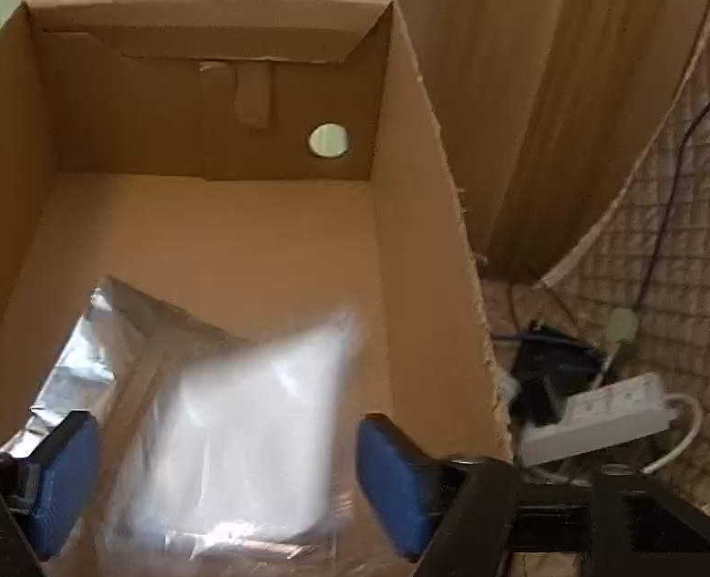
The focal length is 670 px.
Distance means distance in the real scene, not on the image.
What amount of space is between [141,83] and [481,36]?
45.5 cm

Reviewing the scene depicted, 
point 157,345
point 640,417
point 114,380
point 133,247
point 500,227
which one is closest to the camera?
point 114,380

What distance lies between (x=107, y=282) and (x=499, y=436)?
189 mm

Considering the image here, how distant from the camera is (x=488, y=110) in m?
0.778

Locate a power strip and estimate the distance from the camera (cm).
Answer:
[612, 408], 62.6 cm

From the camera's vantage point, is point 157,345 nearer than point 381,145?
Yes

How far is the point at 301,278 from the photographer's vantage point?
380 millimetres

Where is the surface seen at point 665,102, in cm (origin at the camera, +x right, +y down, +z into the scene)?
(40.5, -22.7, 78.7)

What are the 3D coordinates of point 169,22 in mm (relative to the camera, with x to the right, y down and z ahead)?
(-96, -144, 339)

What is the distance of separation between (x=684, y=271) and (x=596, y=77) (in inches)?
10.06

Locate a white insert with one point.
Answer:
(248, 436)

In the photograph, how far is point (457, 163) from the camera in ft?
2.726

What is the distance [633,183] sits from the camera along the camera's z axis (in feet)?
2.448

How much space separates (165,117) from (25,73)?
3.48 inches

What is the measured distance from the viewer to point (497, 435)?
0.175 m

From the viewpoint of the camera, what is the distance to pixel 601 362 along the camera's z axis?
73.6cm

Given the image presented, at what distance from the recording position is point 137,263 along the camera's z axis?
0.372m

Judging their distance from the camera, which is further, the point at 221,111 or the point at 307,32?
the point at 221,111

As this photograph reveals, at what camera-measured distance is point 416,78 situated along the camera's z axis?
0.970ft
